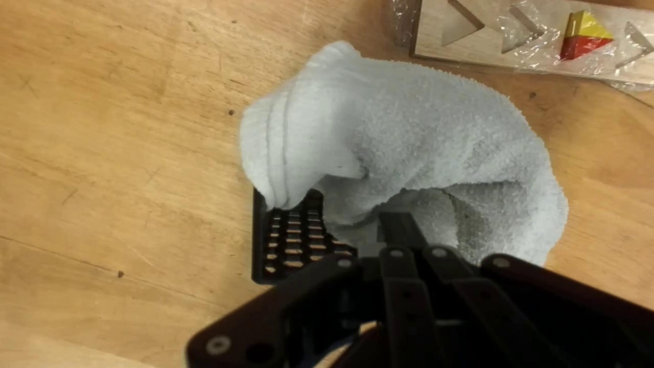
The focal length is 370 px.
I want the one farther from the camera, the point at column 609, row 311 or the point at column 554, row 58. -> the point at column 554, row 58
What's the distance from my viewpoint to the point at column 379, row 20? -> 292 mm
Checking: how far is the point at column 213, row 201 from my camera right now? -> 314 mm
